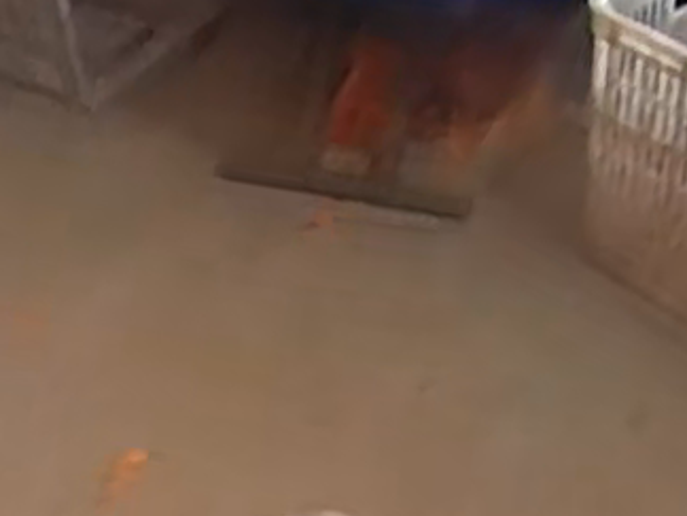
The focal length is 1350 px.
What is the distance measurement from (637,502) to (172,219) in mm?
627

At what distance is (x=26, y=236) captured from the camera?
1551 millimetres

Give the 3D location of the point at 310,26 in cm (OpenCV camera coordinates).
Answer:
(-3.0, -25.4, 155.3)

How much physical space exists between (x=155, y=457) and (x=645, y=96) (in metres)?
0.581

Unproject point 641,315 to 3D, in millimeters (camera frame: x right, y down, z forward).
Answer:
(324, 61, 1440)

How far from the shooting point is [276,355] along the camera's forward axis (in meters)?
1.413

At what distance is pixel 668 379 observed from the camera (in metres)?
1.349

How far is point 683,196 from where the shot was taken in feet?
4.362

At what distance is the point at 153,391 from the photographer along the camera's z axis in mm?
1366

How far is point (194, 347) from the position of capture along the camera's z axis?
141.7cm

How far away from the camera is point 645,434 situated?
1300mm

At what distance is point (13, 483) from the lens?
1.288 m

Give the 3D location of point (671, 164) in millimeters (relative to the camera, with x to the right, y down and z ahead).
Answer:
(328, -95, 1329)

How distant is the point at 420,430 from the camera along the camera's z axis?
132.0cm
